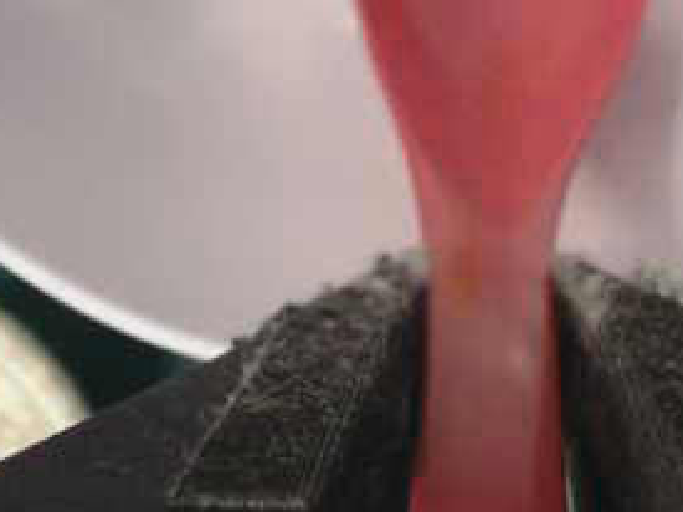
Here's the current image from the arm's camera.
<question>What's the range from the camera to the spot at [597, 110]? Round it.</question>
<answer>The depth is 17 cm.</answer>
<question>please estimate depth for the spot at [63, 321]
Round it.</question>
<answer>The spot at [63, 321] sits about 27 cm away.</answer>
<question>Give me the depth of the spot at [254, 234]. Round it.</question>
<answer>The camera is 20 cm from the spot at [254, 234].</answer>
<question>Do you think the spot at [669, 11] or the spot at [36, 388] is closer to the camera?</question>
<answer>The spot at [669, 11] is closer to the camera.</answer>
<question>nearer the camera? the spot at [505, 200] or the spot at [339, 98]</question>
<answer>Should be the spot at [505, 200].</answer>
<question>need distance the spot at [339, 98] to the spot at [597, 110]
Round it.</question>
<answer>roughly 5 cm</answer>
